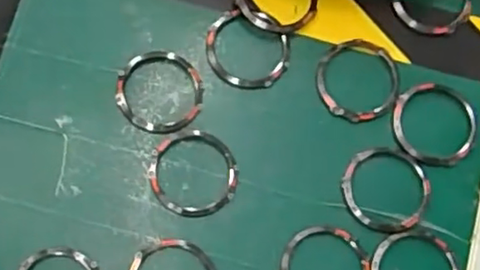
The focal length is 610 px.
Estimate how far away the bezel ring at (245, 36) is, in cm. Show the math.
Opposite edges: (205, 50), (289, 50)
Physical size ≈ 4.9 cm
Size in the image = 289 − 205 = 84 px
Distance from the camera = focal length × physical size / size in the image = 610 × 4.9 / 84 = 35.6 cm
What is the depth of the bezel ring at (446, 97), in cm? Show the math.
Opposite edges: (391, 124), (477, 124)
Physical size ≈ 4.8 cm
Size in the image = 477 − 391 = 86 px
Distance from the camera = focal length × physical size / size in the image = 610 × 4.8 / 86 = 34.0 cm
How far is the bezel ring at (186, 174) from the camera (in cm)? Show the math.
Opposite edges: (149, 175), (238, 175)
Physical size ≈ 4.9 cm
Size in the image = 238 − 149 = 89 px
Distance from the camera = focal length × physical size / size in the image = 610 × 4.9 / 89 = 33.6 cm
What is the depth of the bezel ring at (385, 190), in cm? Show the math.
Opposite edges: (340, 190), (431, 190)
Physical size ≈ 5.0 cm
Size in the image = 431 − 340 = 91 px
Distance from the camera = focal length × physical size / size in the image = 610 × 5.0 / 91 = 33.5 cm
